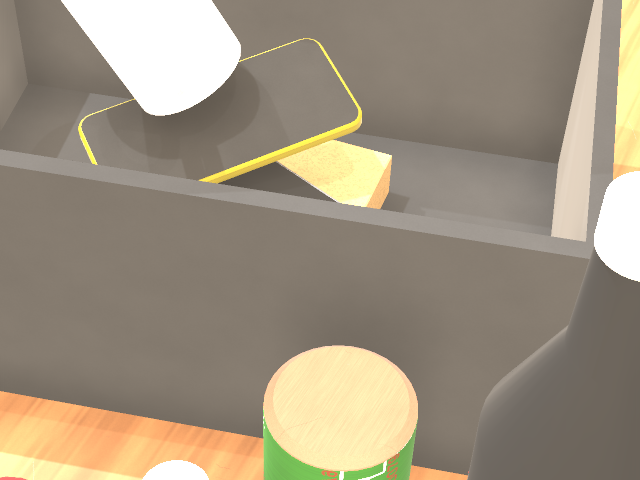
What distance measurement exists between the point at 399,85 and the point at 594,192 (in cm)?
26.5

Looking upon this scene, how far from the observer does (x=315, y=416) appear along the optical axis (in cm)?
53.6

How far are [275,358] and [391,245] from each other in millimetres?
104

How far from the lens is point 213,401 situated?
0.661 m

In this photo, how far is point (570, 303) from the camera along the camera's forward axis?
1.835ft

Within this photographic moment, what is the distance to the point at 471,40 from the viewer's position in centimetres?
77.6

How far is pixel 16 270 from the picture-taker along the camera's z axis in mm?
617

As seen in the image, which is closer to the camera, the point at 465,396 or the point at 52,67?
the point at 465,396

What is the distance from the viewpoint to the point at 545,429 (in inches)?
16.63

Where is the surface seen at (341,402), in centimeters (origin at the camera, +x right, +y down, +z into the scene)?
(0.9, 6.9, 54.1)

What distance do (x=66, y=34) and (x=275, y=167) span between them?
0.191m

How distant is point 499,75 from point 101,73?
264 millimetres

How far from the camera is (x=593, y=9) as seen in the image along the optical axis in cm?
73.2

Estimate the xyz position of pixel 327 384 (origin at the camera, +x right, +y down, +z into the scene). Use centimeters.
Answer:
(0.3, 6.2, 54.8)

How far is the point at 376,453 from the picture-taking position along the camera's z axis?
525 mm

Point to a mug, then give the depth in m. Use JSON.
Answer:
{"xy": [175, 37], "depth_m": 0.686}

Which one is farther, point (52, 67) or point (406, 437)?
point (52, 67)

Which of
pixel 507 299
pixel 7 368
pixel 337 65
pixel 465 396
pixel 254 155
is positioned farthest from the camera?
pixel 337 65
